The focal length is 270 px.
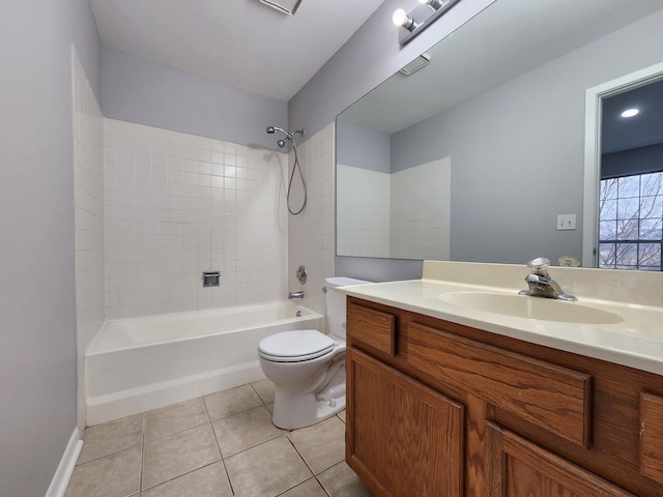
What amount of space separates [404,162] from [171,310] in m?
2.07

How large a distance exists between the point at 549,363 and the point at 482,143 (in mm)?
1025

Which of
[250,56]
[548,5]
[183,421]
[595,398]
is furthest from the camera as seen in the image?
[250,56]

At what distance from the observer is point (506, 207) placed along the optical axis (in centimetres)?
112

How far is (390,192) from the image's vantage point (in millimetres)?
1656

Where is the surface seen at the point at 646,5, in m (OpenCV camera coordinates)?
(0.93, -0.71, 0.80)

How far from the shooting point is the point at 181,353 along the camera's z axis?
5.51ft

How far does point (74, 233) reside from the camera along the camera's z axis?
1297 mm

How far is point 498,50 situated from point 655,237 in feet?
2.98

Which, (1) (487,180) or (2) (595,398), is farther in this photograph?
(1) (487,180)

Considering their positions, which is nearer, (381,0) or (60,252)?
(60,252)

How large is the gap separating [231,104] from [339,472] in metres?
2.70

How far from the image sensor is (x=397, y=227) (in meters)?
1.60

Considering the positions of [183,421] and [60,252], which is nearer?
[60,252]

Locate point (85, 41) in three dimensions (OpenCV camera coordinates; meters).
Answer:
(-1.39, -1.16, 1.53)

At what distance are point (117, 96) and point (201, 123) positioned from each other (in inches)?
22.1

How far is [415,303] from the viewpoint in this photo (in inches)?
29.9

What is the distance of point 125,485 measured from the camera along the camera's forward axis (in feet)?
3.50

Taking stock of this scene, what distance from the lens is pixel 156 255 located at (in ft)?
6.98

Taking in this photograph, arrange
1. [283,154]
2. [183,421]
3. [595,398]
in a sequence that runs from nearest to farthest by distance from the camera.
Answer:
[595,398] < [183,421] < [283,154]

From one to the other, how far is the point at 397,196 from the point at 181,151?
1781 millimetres

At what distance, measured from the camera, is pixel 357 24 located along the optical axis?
68.6 inches

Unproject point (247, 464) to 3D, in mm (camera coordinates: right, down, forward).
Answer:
(-363, 928, 1165)
